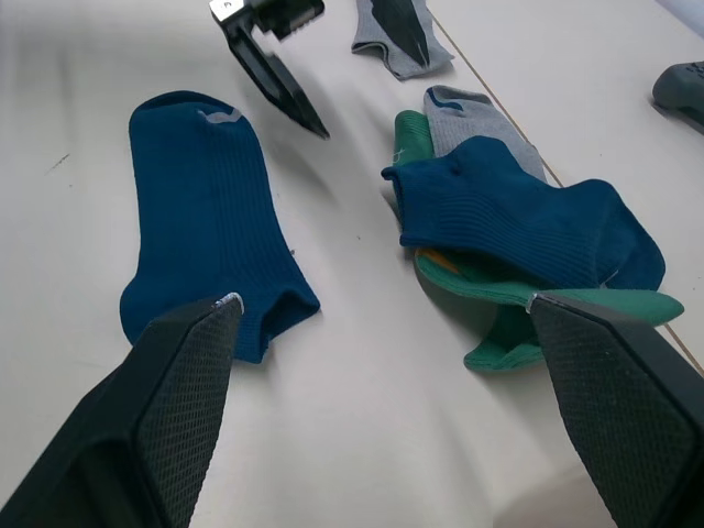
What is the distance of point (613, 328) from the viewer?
73 millimetres

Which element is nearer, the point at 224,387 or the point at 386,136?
the point at 224,387

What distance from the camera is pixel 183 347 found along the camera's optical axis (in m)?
0.071

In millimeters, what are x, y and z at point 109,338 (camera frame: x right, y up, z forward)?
(-117, -38, 207)

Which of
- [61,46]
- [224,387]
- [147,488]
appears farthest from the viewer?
[61,46]

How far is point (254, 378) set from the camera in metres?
0.209

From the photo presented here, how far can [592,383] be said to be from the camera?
77 millimetres

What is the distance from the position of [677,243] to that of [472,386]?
0.230 meters

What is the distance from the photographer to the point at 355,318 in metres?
0.238

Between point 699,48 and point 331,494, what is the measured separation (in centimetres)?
69.7

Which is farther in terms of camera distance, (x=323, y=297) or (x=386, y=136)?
(x=386, y=136)

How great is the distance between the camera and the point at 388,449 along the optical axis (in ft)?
0.668

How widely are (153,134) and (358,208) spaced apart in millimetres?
140

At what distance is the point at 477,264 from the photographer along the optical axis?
0.258 m

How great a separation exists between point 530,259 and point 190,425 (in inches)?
8.61

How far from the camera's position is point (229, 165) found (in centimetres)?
27.6

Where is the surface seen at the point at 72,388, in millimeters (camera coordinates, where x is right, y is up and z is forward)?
(-125, -58, 192)

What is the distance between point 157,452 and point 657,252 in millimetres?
328

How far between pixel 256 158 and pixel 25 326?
157 millimetres

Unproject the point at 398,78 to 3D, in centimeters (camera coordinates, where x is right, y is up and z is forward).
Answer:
(4.2, 15.9, 37.5)

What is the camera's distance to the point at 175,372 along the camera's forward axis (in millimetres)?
67

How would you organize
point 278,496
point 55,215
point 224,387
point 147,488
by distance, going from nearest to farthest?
point 147,488
point 224,387
point 278,496
point 55,215
